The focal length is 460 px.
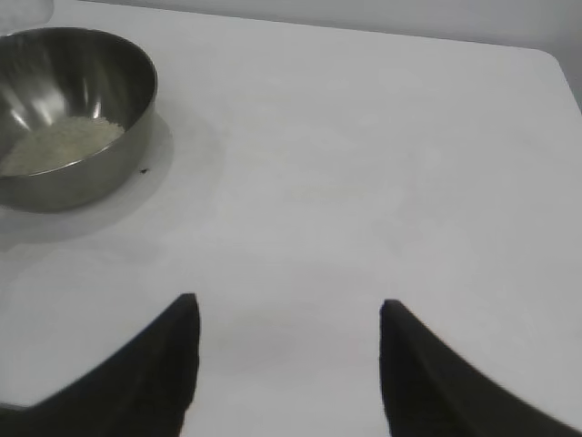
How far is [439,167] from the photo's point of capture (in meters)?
0.44

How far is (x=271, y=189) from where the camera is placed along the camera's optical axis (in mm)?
415

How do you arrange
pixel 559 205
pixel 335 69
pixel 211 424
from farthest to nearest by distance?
pixel 335 69
pixel 559 205
pixel 211 424

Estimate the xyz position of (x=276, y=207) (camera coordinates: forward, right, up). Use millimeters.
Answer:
(404, -15, 1)

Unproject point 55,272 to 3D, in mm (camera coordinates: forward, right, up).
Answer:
(362, -184, -49)

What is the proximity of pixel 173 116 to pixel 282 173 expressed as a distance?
5.31 inches

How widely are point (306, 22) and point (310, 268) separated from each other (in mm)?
366

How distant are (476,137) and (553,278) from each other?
157mm

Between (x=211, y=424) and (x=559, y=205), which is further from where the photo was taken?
(x=559, y=205)

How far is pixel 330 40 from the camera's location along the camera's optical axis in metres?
0.57

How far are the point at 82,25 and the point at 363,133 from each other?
36.8 cm

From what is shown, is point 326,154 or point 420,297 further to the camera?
point 326,154

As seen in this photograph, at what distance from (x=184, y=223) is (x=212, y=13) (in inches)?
13.39

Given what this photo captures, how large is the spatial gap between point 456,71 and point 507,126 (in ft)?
0.32

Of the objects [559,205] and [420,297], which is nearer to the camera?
[420,297]

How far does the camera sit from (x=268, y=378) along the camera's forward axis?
320mm

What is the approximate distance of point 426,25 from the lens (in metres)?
0.58

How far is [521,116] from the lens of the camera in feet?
1.60

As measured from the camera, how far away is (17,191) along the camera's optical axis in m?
0.34

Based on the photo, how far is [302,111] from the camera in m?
0.48

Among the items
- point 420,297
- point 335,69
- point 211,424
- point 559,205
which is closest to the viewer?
point 211,424

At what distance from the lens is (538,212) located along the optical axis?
41.0 centimetres

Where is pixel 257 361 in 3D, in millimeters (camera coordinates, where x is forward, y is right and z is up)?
(326, -25, -107)
